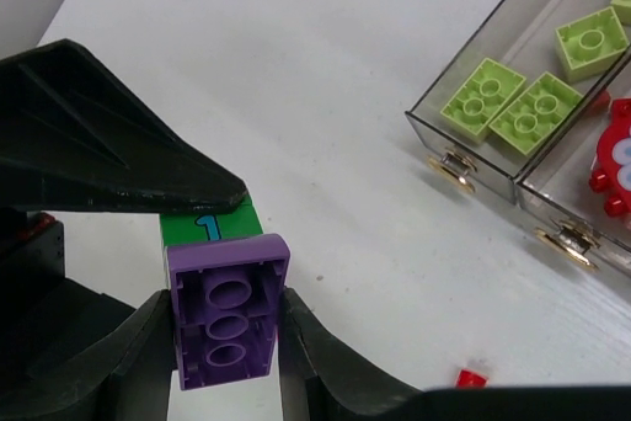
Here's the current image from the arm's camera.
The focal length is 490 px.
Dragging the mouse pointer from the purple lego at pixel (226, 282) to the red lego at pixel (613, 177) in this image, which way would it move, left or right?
right

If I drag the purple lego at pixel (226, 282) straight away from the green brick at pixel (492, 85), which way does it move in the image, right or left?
left

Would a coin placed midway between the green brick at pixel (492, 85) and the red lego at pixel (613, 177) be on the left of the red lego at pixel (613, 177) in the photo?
yes

